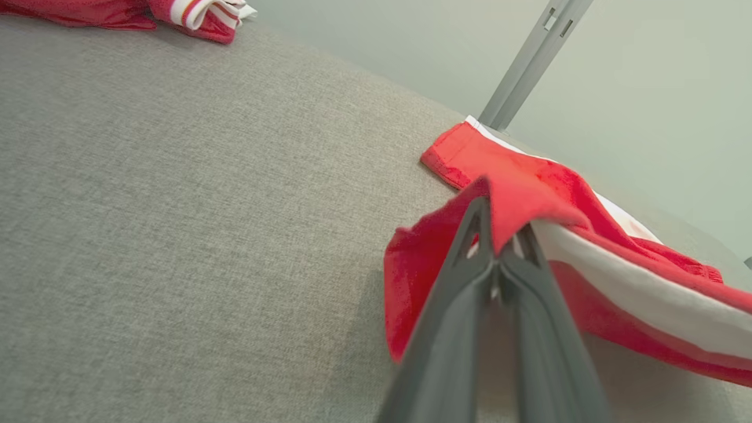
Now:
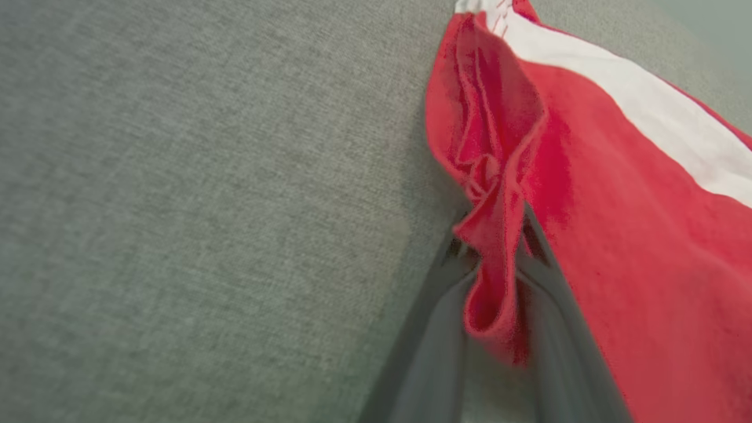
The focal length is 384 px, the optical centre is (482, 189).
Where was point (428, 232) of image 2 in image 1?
[326, 371]
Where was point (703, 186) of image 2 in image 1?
hidden
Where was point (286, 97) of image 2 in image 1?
[217, 292]
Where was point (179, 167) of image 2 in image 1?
[143, 358]
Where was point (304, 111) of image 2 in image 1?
[230, 299]
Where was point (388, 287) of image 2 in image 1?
[297, 418]
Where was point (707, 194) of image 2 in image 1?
hidden
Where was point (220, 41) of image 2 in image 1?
[167, 260]
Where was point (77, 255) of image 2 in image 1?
out of view
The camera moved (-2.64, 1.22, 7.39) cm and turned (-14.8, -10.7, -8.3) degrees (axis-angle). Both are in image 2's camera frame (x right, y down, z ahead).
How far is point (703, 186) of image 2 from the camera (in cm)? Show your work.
In image 1: hidden, so can't triangulate
Depth ≈ 18.7 cm
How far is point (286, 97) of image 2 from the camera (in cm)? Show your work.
In image 1: (217, 292)
Lens distortion: small
Without the rotation = (217, 292) rotated by (14.8, 10.7, 8.3) degrees = (312, 156)
Parallax in y = 156 − 97 = 59 px
Pixels from centre = 156 − 189 = -33 px
Depth = (focal length × move down − pixels from centre × move ahead) ÷ parallax = (384 × 1.22 − (-33) × 7.39) ÷ 59 = (468.48 − (-243.87)) ÷ 59 = 712.35 ÷ 59 = 12.1 cm
